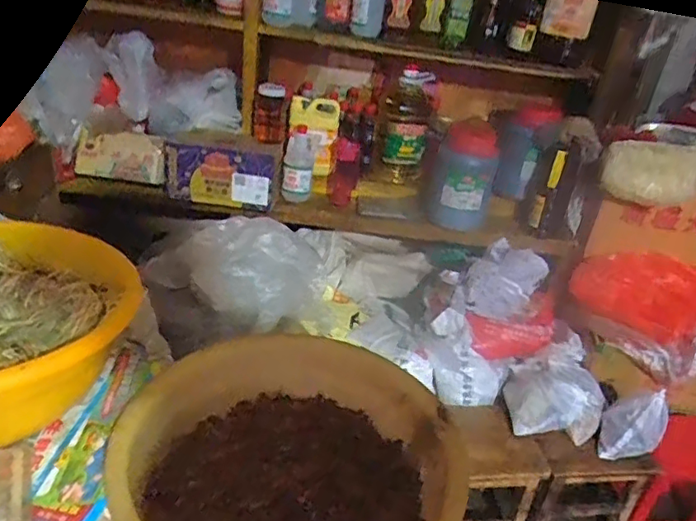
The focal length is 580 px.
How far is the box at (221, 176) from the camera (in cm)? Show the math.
Opposite edges: (165, 168), (273, 181)
Actual span ≈ 31.0 cm
Span in the image = √((273 - 165)² + (181 - 168)²) = 109 px
Distance = focal length × actual span / span in the image = 580 × 31.0 / 109 = 165.0 cm
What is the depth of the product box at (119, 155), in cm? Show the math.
Opposite edges: (76, 149), (164, 161)
Actual span ≈ 24.3 cm
Span in the image = √((164 - 76)² + (161 - 149)²) = 89 px
Distance = focal length × actual span / span in the image = 580 × 24.3 / 89 = 158.4 cm
